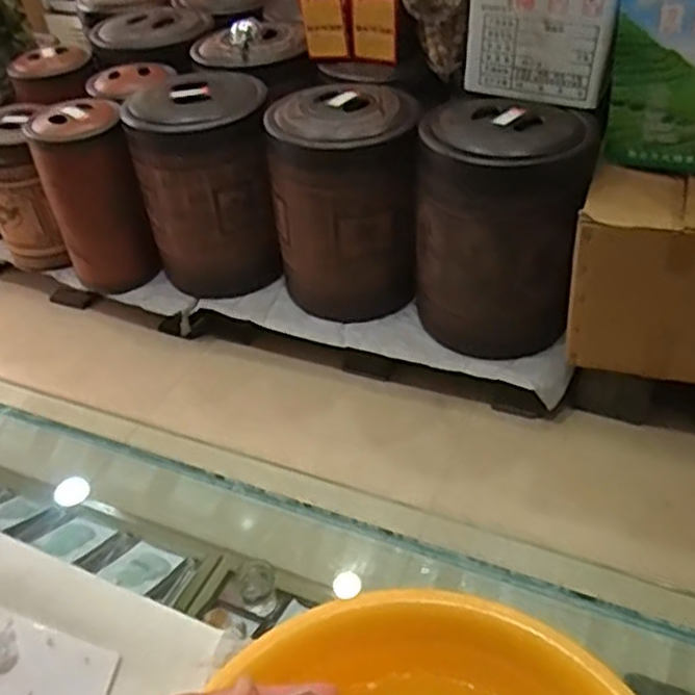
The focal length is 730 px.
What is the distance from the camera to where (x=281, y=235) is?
6.321ft

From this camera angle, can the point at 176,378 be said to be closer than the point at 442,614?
No

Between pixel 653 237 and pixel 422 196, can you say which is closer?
pixel 653 237

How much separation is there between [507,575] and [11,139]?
1.940 meters

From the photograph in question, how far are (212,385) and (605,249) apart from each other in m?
1.171

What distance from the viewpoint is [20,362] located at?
233.4cm

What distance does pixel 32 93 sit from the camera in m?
2.295

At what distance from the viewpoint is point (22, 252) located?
2258mm

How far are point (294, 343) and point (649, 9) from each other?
1192 millimetres

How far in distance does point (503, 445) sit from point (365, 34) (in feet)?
3.748

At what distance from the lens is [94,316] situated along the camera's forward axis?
2.384m

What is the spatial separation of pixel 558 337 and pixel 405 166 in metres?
0.568

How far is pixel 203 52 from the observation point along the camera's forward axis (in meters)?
2.141

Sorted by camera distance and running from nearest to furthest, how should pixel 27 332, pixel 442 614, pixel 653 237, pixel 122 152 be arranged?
1. pixel 442 614
2. pixel 653 237
3. pixel 122 152
4. pixel 27 332

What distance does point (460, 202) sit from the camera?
1595 mm

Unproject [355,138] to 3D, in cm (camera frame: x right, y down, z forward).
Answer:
(1.8, -48.7, 170.4)

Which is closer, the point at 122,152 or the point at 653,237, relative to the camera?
the point at 653,237

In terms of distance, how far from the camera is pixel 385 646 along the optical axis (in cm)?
45.7

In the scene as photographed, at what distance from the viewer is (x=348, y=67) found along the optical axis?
6.725 feet

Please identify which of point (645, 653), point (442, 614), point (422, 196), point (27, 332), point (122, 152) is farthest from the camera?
point (27, 332)

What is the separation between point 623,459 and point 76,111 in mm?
1650

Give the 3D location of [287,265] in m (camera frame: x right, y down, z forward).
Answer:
(-0.162, -0.222, 1.982)

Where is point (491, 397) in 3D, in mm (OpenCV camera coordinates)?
(373, 131, 1888)
